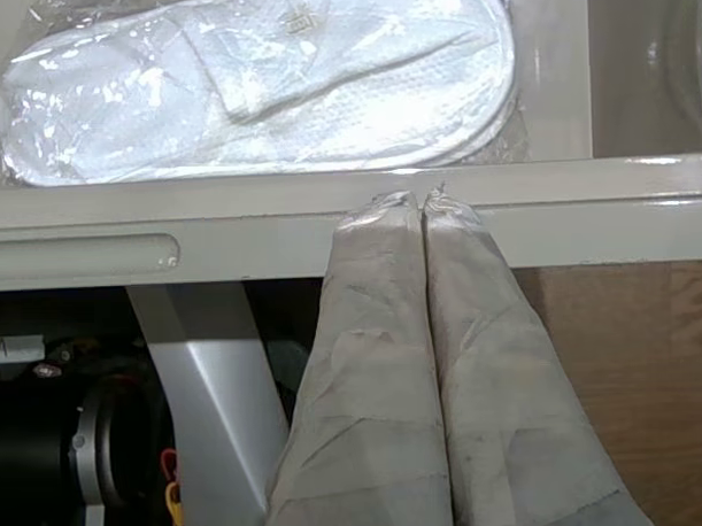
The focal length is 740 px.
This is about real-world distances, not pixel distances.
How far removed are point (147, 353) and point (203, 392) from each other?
5.7 cm

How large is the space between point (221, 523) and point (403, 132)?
1.141 feet

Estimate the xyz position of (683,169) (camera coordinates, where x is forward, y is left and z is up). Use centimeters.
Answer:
(25.2, -11.5, 3.2)

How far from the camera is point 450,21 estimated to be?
36.2cm

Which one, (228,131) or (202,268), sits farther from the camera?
(228,131)

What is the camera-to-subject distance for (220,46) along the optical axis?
1.211 ft

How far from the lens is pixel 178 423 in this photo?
1.830 ft

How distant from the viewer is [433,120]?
36.9 centimetres

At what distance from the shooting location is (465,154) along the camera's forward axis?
372 mm

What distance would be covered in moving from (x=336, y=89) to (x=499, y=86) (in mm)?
82

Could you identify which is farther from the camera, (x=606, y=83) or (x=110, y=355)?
(x=110, y=355)

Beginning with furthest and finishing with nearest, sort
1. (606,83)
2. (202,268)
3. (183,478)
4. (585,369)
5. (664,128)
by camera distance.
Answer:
(585,369), (183,478), (606,83), (664,128), (202,268)

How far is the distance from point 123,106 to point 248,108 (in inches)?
2.56

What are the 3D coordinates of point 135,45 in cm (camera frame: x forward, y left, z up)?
(37.3, 10.9, 11.0)

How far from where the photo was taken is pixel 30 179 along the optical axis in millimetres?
380

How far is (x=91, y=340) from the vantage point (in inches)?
22.99

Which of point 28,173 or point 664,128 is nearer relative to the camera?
point 664,128

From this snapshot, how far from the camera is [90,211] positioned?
0.218 m

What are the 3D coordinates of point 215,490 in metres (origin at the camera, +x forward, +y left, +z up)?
(0.559, 0.102, -0.174)

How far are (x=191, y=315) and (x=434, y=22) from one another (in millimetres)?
306

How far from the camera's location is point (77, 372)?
607 mm

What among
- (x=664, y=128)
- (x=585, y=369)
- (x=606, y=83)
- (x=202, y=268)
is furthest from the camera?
(x=585, y=369)

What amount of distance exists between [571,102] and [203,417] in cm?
34.8
